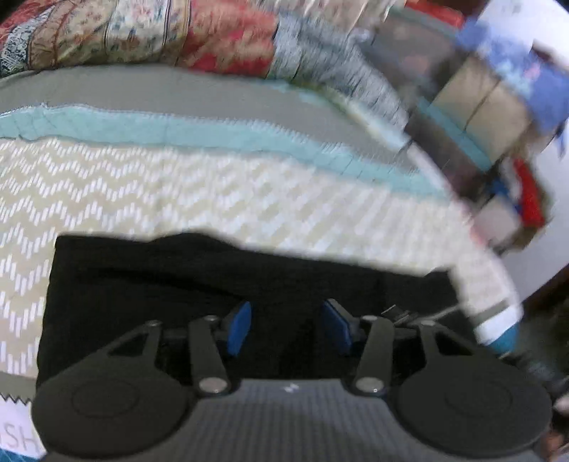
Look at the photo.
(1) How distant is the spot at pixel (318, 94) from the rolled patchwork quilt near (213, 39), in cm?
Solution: 31.2
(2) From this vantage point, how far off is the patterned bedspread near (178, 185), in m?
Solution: 0.253
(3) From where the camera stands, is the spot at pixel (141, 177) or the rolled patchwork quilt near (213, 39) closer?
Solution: spot at pixel (141, 177)
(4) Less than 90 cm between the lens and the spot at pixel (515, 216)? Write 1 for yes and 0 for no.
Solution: 1
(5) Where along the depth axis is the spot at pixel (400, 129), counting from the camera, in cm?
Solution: 70.3
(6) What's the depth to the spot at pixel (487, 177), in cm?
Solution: 62.9
